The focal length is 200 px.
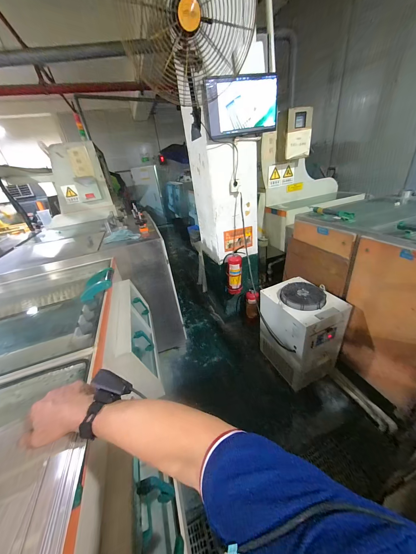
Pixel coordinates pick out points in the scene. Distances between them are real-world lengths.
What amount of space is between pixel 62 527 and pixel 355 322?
167.3 centimetres

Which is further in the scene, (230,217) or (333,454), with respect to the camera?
(230,217)

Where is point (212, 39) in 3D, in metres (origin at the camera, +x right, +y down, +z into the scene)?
(0.023, -1.286, 1.091)

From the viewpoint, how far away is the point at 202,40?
107.9cm

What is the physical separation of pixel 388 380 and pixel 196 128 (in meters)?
2.277

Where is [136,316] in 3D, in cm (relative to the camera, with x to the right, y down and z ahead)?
(-43.3, 23.8, 122.7)

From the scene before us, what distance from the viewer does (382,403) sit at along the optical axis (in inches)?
56.90

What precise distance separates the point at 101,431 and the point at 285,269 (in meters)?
1.940

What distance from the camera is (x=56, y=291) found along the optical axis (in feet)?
4.360

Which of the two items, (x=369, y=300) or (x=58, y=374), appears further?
(x=369, y=300)

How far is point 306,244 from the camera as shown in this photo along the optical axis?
166.8 cm

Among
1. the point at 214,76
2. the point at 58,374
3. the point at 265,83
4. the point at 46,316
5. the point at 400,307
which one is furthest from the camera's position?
the point at 265,83

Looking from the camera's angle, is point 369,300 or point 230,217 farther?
point 230,217

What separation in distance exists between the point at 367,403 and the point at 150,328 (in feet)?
5.357

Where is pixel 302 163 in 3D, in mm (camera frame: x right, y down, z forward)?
(958, -1154, 2049)

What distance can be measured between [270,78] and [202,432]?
1.983 m

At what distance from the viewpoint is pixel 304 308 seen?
1.325m

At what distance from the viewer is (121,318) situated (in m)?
1.083

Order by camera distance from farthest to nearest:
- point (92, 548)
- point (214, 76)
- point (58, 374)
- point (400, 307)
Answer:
point (214, 76)
point (400, 307)
point (58, 374)
point (92, 548)

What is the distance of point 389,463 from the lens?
131.2cm

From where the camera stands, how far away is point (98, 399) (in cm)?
36.4

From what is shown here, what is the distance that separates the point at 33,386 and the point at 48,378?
1.44 inches

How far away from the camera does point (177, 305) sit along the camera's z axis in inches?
72.50
